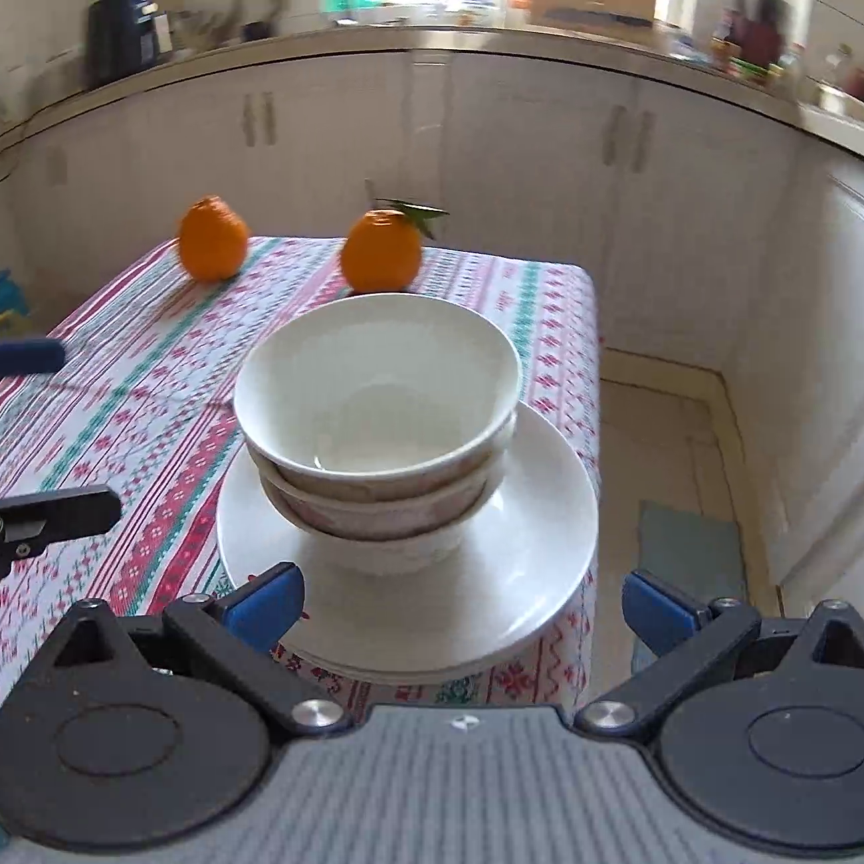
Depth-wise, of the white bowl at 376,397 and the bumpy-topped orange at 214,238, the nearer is the white bowl.
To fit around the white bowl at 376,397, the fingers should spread 11 cm.
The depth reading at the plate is 21 cm.
